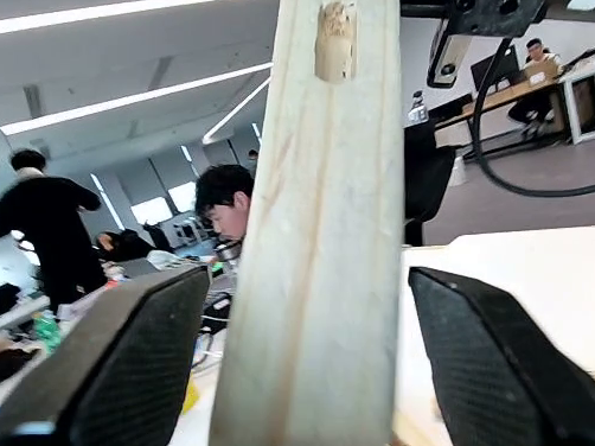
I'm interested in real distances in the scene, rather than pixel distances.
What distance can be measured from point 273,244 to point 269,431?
39 millimetres

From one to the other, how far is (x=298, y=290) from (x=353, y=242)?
0.055ft

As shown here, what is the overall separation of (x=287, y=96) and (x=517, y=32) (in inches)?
4.17

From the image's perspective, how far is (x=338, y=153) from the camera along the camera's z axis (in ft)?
0.30

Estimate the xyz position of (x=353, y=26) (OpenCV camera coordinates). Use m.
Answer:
(0.016, -0.056, 0.108)

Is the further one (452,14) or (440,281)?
(452,14)

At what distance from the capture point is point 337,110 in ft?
0.32

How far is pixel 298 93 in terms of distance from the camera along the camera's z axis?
0.10 m

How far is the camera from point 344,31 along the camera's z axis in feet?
0.35

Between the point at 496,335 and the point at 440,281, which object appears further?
the point at 440,281

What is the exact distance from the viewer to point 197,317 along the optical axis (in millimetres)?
88

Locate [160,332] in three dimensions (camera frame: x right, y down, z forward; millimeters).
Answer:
(-27, 21, 69)

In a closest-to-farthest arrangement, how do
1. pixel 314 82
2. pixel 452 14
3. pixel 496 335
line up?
pixel 496 335
pixel 314 82
pixel 452 14

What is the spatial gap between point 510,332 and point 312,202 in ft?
0.16

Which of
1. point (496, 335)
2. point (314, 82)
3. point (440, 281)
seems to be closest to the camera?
point (496, 335)

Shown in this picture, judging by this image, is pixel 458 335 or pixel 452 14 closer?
pixel 458 335

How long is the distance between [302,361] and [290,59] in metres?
0.08

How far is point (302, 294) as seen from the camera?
7.7 cm

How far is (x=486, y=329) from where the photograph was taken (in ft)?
0.20

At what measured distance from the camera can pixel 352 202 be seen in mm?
86

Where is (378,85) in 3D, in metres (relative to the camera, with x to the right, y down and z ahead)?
(0.022, -0.037, 0.100)

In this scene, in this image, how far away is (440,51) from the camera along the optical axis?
170 millimetres
